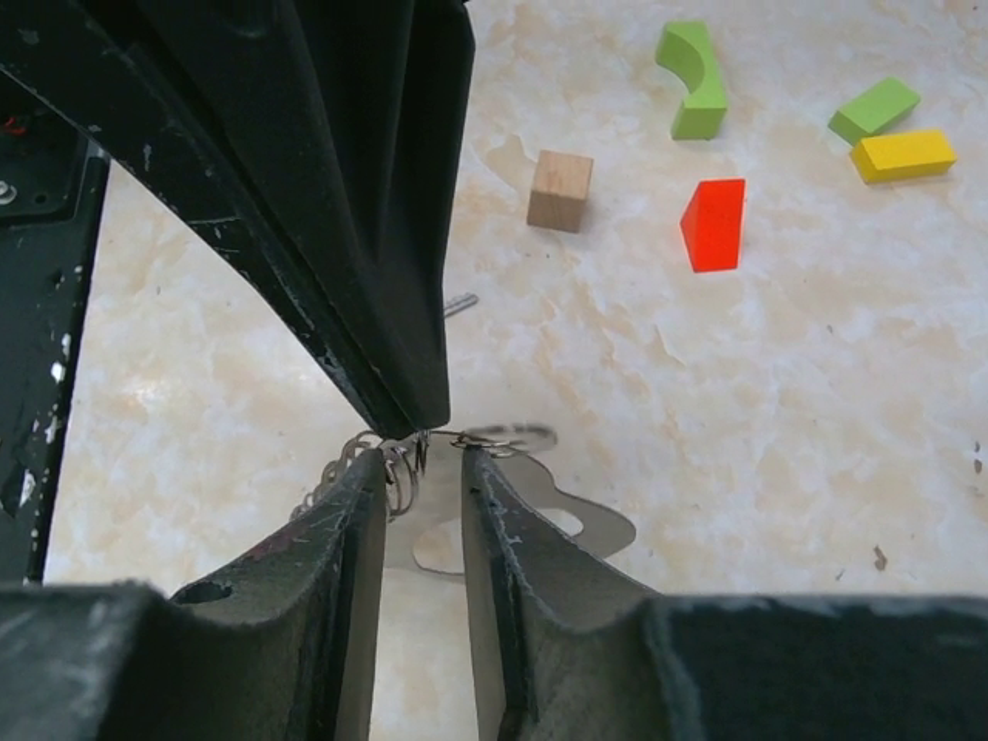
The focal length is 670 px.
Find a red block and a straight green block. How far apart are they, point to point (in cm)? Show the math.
Red block: pixel (712, 219), depth ≈ 35.8 cm
Straight green block: pixel (885, 104), depth ≈ 40.3 cm
Gap across the image ≈ 15.0 cm
Depth gap = 40.3 − 35.8 = 4.5 cm
Straight-line distance = √(gap across the image² + depth gap²) = √(15.0² + 4.5²) = 15.7 cm
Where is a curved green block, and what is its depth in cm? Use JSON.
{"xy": [684, 53], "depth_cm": 41.6}
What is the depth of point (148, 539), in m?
0.309
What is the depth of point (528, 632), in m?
0.062
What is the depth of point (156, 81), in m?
0.082
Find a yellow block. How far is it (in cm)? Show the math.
Pixel: (897, 155)
Edge pixels: (853, 163), (951, 149)
Size in the image = √((951 − 853)² + (163 − 149)²) = 99 px
Real size ≈ 5.5 cm
Distance from the camera = focal length × real size / size in the image = 670 × 5.5 / 99 = 37.2 cm
